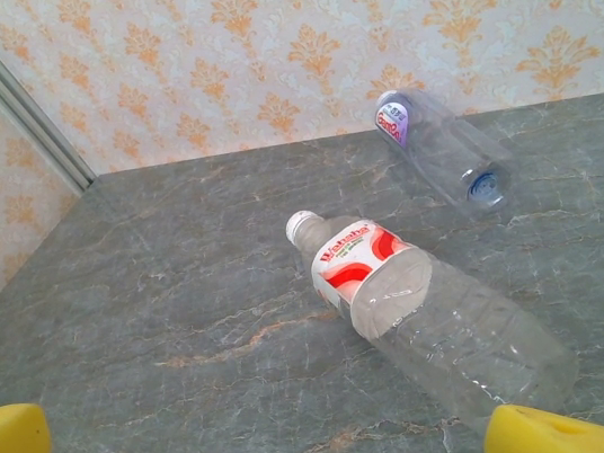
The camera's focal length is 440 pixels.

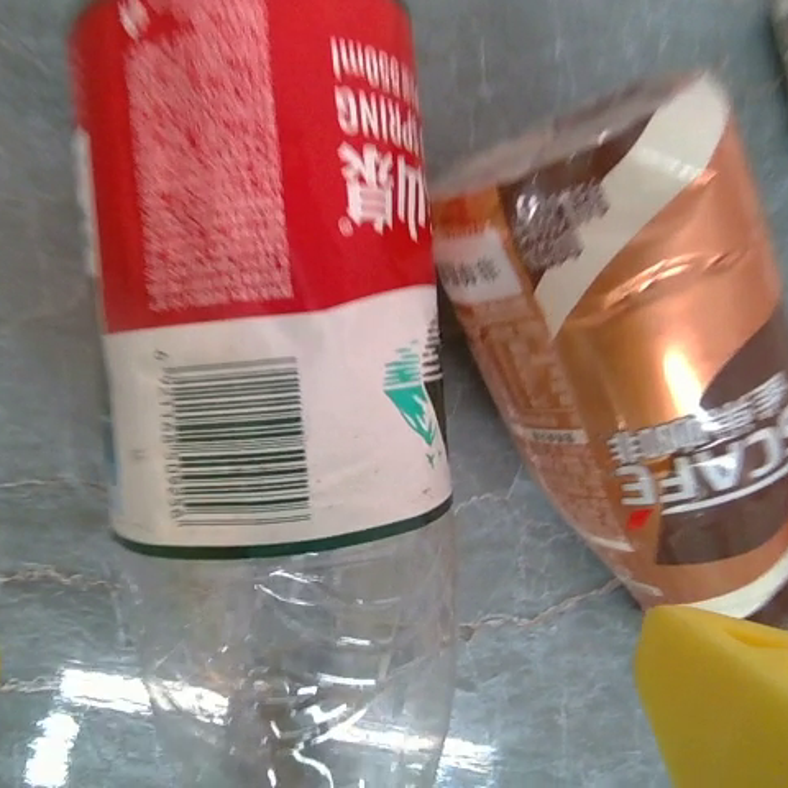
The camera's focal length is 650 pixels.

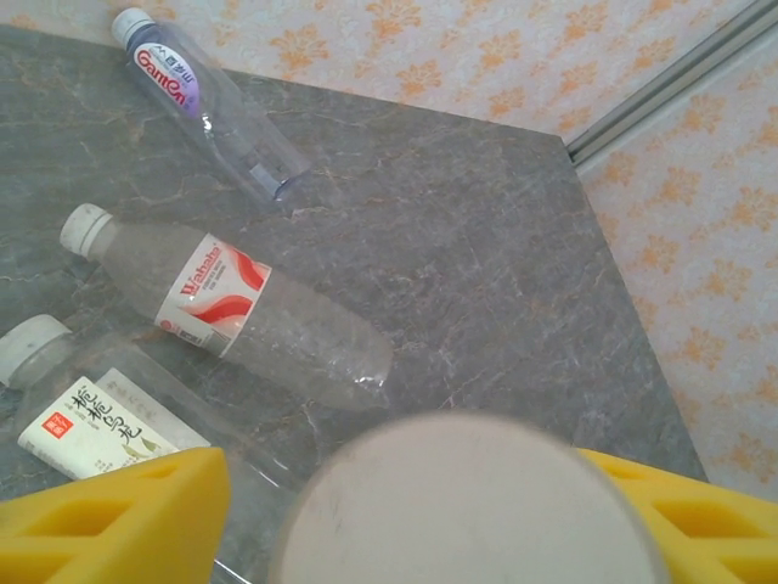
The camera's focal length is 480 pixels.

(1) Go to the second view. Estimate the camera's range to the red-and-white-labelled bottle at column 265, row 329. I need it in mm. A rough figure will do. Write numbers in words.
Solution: Ninety-eight millimetres.
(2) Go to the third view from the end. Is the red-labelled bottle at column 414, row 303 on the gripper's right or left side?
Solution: Right.
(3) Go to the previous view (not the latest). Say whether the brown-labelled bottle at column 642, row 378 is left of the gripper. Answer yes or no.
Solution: No.
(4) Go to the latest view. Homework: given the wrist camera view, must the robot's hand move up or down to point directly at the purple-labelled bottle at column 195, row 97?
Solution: Up.
